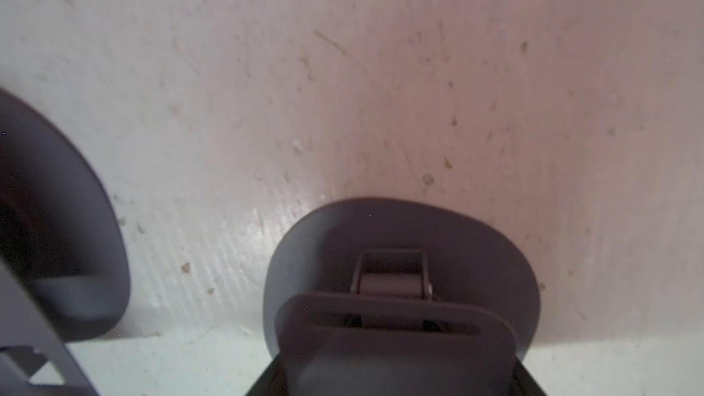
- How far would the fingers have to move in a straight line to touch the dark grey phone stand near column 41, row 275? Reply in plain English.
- About 11.3 cm from the dark grey phone stand near column 41, row 275.
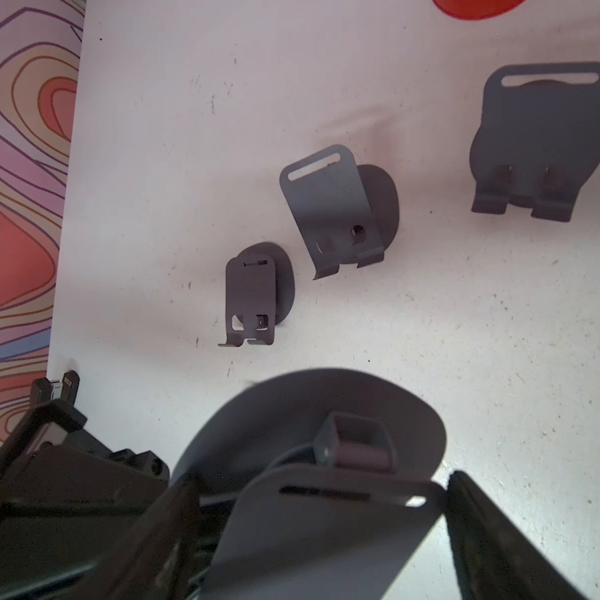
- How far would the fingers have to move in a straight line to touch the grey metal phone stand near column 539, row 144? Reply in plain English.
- About 21.1 cm from the grey metal phone stand near column 539, row 144.
